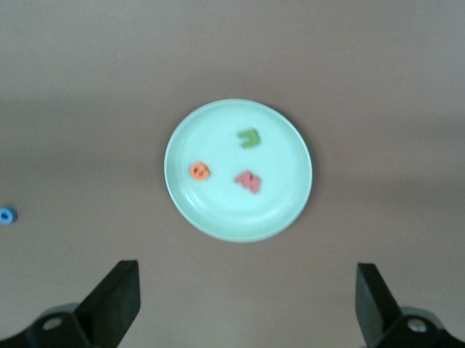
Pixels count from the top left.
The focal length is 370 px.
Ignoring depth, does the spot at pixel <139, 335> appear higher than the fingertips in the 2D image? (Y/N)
N.
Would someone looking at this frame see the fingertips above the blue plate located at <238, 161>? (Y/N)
N.
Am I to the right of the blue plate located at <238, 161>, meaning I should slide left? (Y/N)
Y
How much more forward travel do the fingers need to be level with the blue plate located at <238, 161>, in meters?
That'd be 0.347 m.
